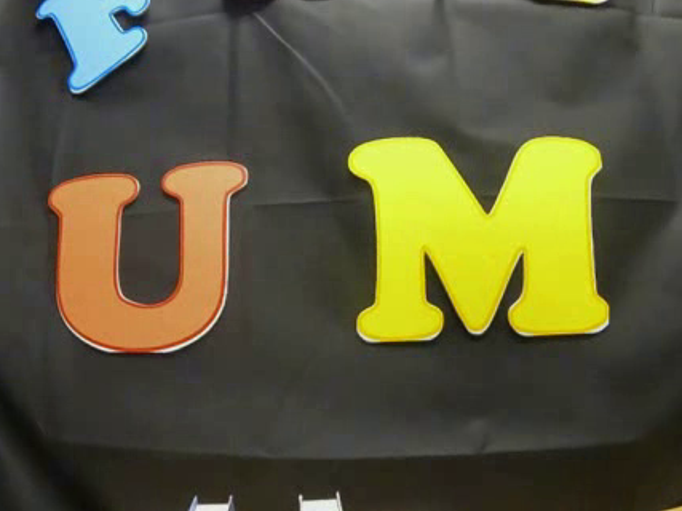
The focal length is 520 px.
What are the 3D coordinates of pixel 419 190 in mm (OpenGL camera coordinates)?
(94, 90, -603)

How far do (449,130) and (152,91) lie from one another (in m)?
0.399

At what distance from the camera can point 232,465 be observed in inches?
22.56

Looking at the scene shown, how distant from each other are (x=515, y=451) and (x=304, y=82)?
0.597 m

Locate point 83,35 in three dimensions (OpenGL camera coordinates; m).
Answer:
(-0.391, 0.415, -0.661)

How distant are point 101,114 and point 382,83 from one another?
1.265 feet

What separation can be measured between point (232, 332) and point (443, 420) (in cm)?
28.4

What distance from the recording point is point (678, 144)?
58.1 centimetres

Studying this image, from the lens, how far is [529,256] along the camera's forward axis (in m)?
0.586

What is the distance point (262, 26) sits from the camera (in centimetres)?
64.2

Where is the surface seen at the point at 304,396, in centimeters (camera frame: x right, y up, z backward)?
(-4.3, -19.1, -58.1)

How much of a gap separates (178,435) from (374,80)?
1.891 feet

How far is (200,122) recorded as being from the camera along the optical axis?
0.628 meters

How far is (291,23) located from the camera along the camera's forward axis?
63.9 centimetres

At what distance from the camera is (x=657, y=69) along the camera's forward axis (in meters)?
0.593

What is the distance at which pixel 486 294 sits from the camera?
58.4 cm

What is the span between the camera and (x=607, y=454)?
0.562 metres

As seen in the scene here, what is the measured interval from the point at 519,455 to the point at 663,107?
1.906ft
